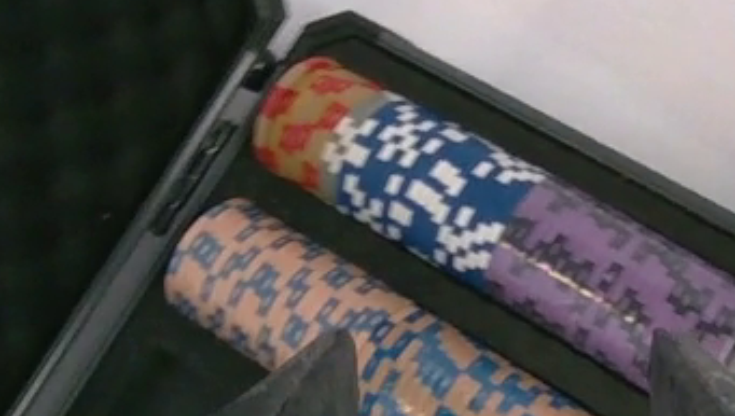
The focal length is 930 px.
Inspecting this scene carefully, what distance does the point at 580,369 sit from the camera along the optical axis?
0.813 ft

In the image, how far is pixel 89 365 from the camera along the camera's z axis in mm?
306

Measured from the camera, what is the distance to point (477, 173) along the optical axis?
0.259m

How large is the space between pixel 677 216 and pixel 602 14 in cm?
10.8

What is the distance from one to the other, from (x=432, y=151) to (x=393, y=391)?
68mm

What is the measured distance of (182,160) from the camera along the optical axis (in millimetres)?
309

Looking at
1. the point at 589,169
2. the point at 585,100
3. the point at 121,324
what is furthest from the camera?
the point at 585,100

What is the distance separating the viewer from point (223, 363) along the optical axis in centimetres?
28.8

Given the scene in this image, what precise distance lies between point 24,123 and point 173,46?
2.06 inches

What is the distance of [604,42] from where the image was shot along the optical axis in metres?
0.329

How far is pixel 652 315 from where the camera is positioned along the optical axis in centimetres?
23.1

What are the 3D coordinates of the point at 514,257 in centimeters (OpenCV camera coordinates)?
(4.0, 1.3, 24.9)

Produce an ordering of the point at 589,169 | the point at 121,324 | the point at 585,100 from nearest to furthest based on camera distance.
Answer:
the point at 589,169 < the point at 121,324 < the point at 585,100

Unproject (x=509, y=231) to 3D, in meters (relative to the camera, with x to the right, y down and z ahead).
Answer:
(0.039, 0.006, 0.250)

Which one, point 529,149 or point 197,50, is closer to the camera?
point 529,149

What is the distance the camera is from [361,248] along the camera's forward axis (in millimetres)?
282

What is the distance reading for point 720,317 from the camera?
225 mm

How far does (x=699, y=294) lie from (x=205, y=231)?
0.470 ft

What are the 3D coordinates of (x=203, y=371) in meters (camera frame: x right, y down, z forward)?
(-0.048, 0.050, 0.291)

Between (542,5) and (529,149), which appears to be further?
(542,5)

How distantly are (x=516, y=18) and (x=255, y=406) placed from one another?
0.261 metres

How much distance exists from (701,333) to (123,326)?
0.178 meters
